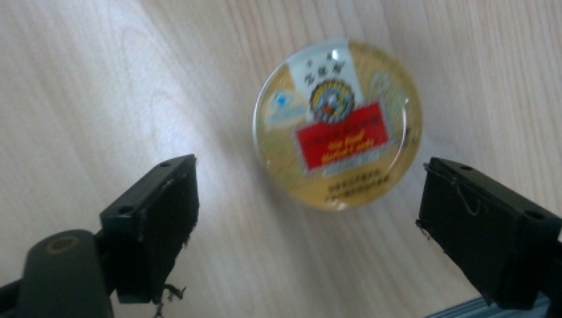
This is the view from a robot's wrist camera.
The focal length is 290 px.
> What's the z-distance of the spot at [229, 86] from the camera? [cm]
Somewhere near 13.4 cm.
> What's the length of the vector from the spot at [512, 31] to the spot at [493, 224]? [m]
I'd say 0.122 m.
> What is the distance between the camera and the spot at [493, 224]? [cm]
That's 6.8 cm.
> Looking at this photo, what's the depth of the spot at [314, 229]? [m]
The spot at [314, 229] sits about 0.152 m away.
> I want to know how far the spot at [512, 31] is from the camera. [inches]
I'd say 5.5 in.
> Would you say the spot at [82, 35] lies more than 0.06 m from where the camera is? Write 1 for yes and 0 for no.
1
